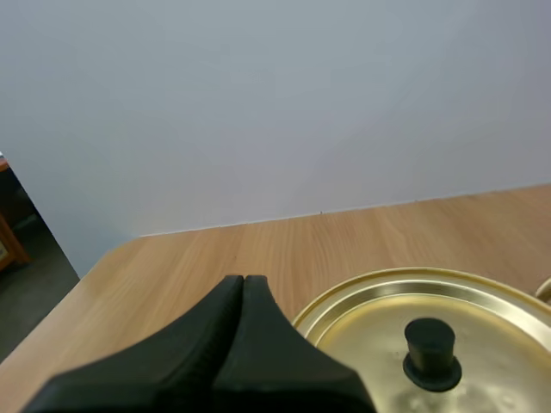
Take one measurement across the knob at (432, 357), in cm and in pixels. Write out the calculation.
Actual span ≈ 3.6 cm
Opposite edges: (432, 318), (432, 391)
Span in the image = 391 − 318 = 73 px
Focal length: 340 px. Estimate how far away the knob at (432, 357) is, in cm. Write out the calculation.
Depth = focal length × actual span ÷ span in the image = 340 × 3.6 ÷ 73 = 16.8 cm
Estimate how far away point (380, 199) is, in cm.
48.7
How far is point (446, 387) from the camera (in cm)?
16.4
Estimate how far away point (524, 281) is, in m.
0.31
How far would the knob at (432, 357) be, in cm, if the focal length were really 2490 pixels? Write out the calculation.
Depth = focal length × actual span ÷ span in the image = 2490 × 3.6 ÷ 73 = 122.8 cm
